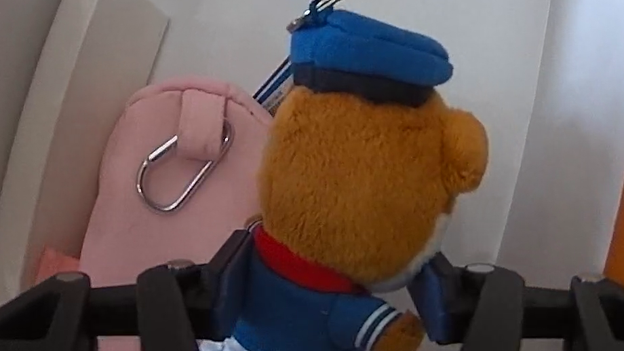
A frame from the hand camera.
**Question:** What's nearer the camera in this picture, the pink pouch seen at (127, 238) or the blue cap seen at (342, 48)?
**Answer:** blue cap

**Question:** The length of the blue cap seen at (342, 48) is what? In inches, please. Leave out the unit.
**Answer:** 1.5

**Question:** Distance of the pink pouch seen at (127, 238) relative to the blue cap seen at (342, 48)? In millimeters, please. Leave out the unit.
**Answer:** 127

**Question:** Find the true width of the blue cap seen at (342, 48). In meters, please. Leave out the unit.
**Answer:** 0.017

